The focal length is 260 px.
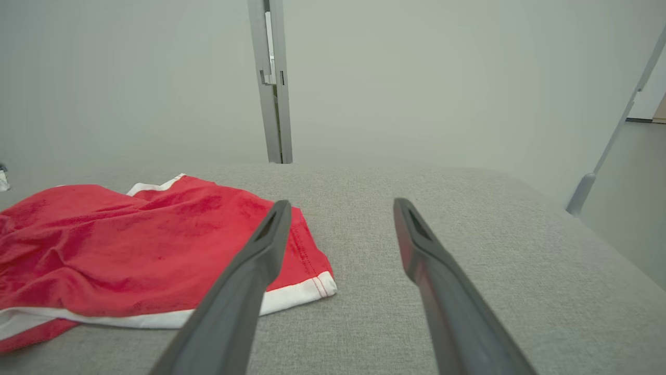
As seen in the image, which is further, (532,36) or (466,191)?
(532,36)

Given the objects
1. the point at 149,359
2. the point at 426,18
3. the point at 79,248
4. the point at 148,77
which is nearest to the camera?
the point at 149,359

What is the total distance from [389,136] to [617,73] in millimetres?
632

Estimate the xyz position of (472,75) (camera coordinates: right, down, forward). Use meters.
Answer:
(0.370, -0.295, 0.670)

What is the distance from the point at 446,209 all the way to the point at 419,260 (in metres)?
0.30

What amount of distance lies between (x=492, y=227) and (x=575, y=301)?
0.360ft

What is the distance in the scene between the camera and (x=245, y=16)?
0.62 metres

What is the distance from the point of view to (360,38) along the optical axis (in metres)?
0.64

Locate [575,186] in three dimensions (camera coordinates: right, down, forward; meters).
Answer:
(0.796, 0.000, 0.819)

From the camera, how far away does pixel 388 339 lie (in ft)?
0.66

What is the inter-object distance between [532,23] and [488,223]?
23.73 inches

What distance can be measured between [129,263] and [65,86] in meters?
0.84

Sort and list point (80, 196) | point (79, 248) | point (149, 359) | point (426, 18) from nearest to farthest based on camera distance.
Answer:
point (149, 359) < point (79, 248) < point (80, 196) < point (426, 18)

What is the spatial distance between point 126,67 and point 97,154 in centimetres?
32.6

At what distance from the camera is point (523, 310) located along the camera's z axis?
223 mm

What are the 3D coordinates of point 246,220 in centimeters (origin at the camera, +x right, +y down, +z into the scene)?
(-9.7, 3.7, 28.8)

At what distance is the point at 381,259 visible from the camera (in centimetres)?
26.8

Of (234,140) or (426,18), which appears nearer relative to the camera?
(426,18)

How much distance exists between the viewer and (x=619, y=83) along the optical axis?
661 mm

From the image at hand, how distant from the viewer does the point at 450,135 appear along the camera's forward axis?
2.467 ft

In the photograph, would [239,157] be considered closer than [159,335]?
No

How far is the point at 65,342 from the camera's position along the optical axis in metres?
0.19

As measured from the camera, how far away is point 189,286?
211 mm
